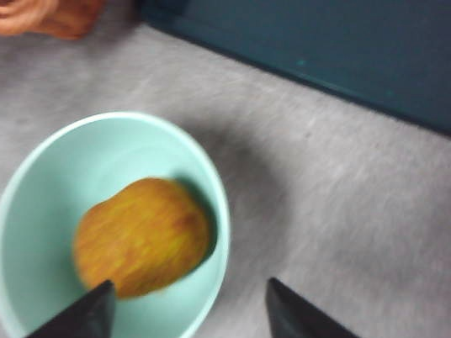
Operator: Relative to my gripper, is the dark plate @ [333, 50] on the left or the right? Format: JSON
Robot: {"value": "right"}
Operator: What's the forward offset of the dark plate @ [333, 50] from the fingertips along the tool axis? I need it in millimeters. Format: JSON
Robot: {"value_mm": 119}
